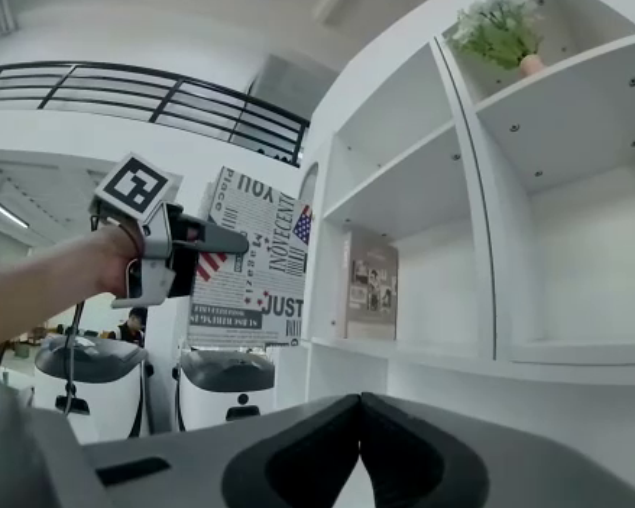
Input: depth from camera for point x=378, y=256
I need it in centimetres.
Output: 58 cm
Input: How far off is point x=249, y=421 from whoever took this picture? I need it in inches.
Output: 3 in
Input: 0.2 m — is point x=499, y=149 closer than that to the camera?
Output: No
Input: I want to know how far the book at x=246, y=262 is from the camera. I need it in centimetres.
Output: 32 cm
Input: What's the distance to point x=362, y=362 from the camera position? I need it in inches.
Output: 20 in
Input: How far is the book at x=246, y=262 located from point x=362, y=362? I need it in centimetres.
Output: 40 cm
